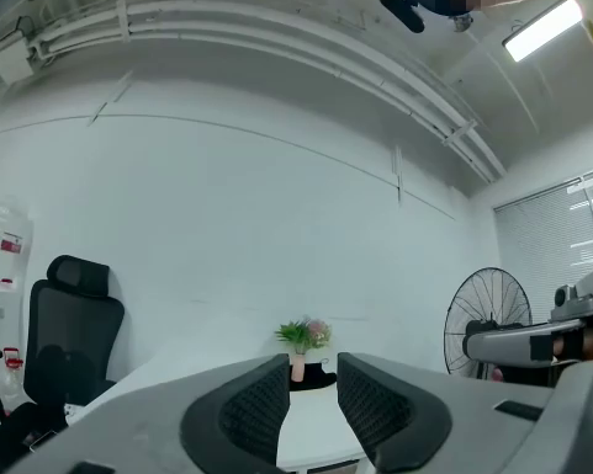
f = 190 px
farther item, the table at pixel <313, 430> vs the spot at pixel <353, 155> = The spot at pixel <353, 155>.
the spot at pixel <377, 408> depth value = 54 millimeters.
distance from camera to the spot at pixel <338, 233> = 1134 millimeters.
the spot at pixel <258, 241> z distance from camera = 970 millimeters.
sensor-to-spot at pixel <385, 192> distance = 1382 millimeters.
